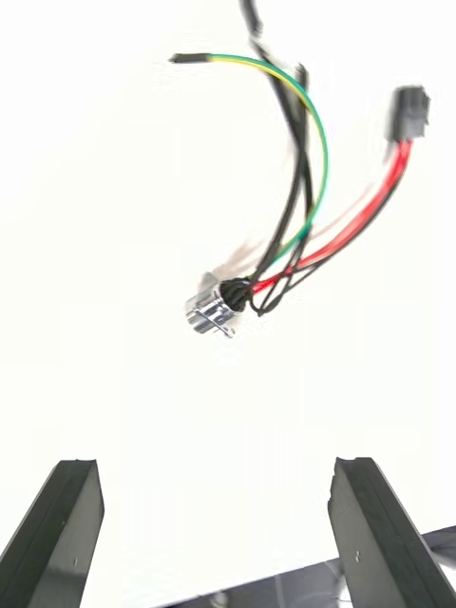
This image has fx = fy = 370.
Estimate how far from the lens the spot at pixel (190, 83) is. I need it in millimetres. About 189 mm.
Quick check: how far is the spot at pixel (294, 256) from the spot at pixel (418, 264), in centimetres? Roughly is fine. About 7 cm.
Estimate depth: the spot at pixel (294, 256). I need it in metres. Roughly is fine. About 0.22 m.
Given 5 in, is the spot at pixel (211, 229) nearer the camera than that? No.
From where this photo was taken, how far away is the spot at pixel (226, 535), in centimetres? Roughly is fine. About 33 cm.
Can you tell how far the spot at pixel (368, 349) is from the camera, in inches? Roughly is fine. About 10 in.
